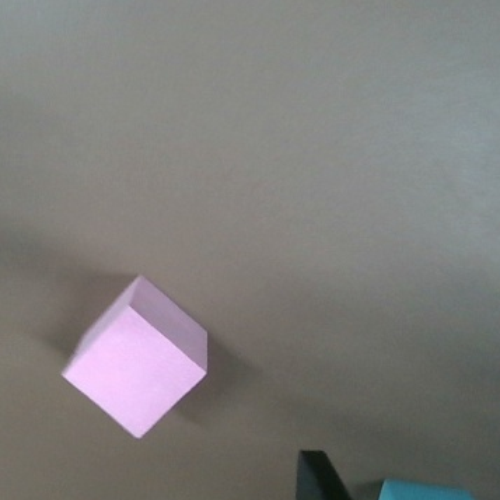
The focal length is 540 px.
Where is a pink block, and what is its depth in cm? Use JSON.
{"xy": [142, 356], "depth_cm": 30.5}
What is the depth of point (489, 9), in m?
0.30
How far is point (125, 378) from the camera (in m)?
0.31
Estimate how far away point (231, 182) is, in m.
0.34
